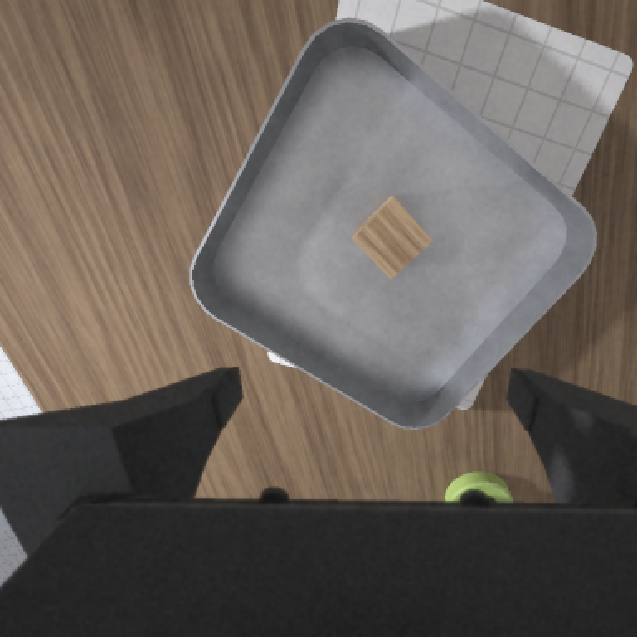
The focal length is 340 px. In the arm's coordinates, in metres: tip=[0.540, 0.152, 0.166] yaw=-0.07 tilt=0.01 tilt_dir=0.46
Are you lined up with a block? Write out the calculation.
Block: pixel (392, 238)
Where the gripper would land: (371, 249)
Gap right in the image: about 0.019 m
Gap up in the image: about 0.019 m
Image right, in the arm's axes = (cos(yaw), sin(yaw)) = (cos(-0.07), sin(-0.07)) = (0.998, -0.070)
Image up, in the arm's axes = (-sin(yaw), cos(yaw)) = (0.070, 0.998)
Move = gap right * image right + gap up * image up = 0.019 * (0.998, -0.070) + 0.019 * (0.070, 0.998) = (0.020, 0.018) m
Target = tip + move = (0.540, 0.152) + (0.020, 0.018) = (0.560, 0.170) m
Distance to move = sqrt(0.020^2 + 0.018^2) = 0.027 m
Lined up (within 0.02 m)? 0.027 >= 0.02, so no
